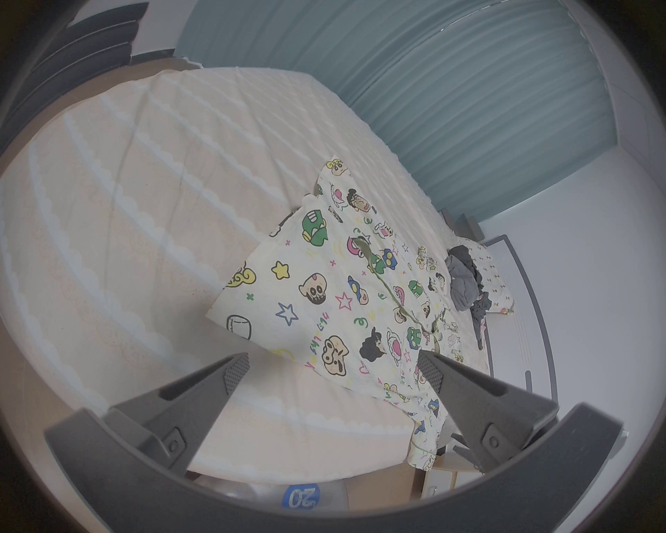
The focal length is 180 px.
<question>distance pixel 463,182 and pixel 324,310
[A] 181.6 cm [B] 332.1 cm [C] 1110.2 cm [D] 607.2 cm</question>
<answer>[A] 181.6 cm</answer>
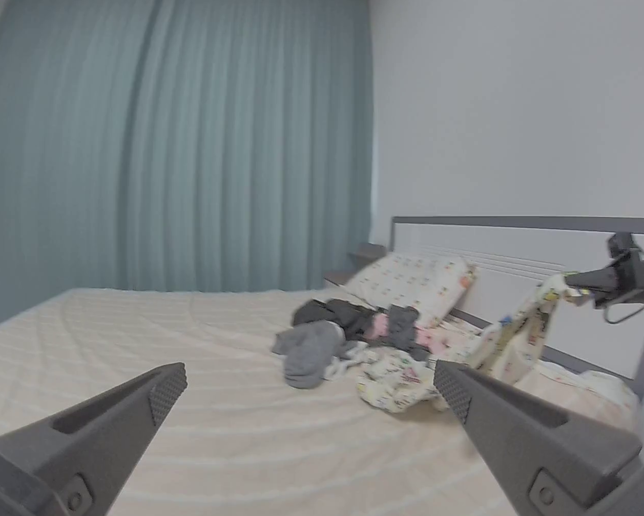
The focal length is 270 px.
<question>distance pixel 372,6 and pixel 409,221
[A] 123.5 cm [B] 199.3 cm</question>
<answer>[B] 199.3 cm</answer>
